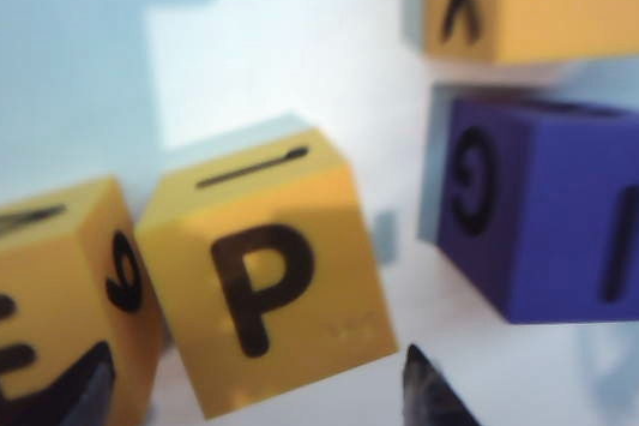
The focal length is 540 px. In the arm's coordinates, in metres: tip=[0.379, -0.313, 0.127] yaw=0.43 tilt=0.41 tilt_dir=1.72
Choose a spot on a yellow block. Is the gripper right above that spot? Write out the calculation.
Yellow block: at (253, 240)
Spot straight below the gripper: (253, 295)
Gap right in the image ≈ 0.000 m
Gap up in the image ≈ 0.013 m
Image right, in the arm's axes = (cos(yaw), sin(yaw)) = (cos(0.43), sin(0.43)) = (0.909, 0.417)
Image up, in the arm's axes = (-sin(yaw), cos(yaw)) = (-0.417, 0.909)
Move = gap right × image right + gap up × image up = 0.000 × (0.909, 0.417) + 0.013 × (-0.417, 0.909) = (-0.005, 0.012) m
New position = tip + move = (0.379, -0.313) + (-0.005, 0.012) = (0.374, -0.301) m
Length of the move = √((-0.005)² + 0.012²) = 0.013 m
Lined up (within 0.02 m)? 0.013 < 0.02, so yes
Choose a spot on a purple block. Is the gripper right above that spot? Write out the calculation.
Purple block: at (561, 204)
Spot straight below the gripper: (253, 295)
Gap right in the image ≈ 0.073 m
Gap up in the image ≈ 0.022 m
Image right, in the arm's axes = (cos(yaw), sin(yaw)) = (cos(0.43), sin(0.43)) = (0.909, 0.417)
Image up, in the arm's axes = (-sin(yaw), cos(yaw)) = (-0.417, 0.909)
Move = gap right × image right + gap up × image up = 0.073 × (0.909, 0.417) + 0.022 × (-0.417, 0.909) = (0.057, 0.050) m
New position = tip + move = (0.379, -0.313) + (0.057, 0.050) = (0.436, -0.263) m
Length of the move = √(0.057² + 0.050²) = 0.076 m
Lined up (within 0.02 m)? 0.076 ≥ 0.02, so no
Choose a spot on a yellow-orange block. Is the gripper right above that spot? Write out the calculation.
Yellow-orange block: at (29, 282)
Spot straight below the gripper: (253, 295)
Gap right in the image ≈ -0.048 m
Gap up in the image ≈ 0.005 m
Image right, in the arm's axes = (cos(yaw), sin(yaw)) = (cos(0.43), sin(0.43)) = (0.909, 0.417)
Image up, in the arm's axes = (-sin(yaw), cos(yaw)) = (-0.417, 0.909)
Move = gap right × image right + gap up × image up = -0.048 × (0.909, 0.417) + 0.005 × (-0.417, 0.909) = (-0.046, -0.015) m
New position = tip + move = (0.379, -0.313) + (-0.046, -0.015) = (0.333, -0.328) m
Length of the move = √((-0.046)² + (-0.015)²) = 0.048 m
Lined up (within 0.02 m)? 0.048 ≥ 0.02, so no
